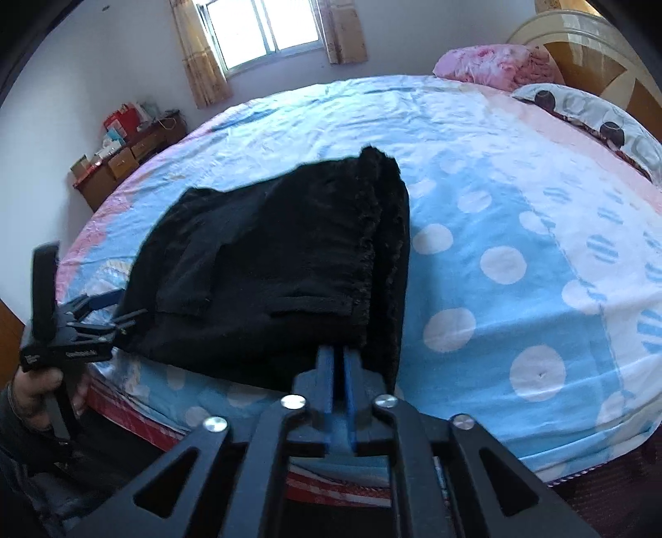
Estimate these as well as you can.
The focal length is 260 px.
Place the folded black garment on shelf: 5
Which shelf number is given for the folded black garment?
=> The folded black garment should go on shelf 5.
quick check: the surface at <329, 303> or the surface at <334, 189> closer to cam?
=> the surface at <329, 303>
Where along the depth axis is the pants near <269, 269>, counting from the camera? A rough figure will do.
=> about 6 inches
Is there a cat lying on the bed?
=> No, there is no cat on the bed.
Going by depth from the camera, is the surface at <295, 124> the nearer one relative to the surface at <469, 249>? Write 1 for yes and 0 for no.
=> 0
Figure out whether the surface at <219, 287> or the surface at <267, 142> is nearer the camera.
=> the surface at <219, 287>
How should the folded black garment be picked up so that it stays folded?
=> Grip all the layers together at a folded edge and lift it slowly so it doesn't come undone.
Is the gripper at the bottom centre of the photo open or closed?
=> Nearly closed
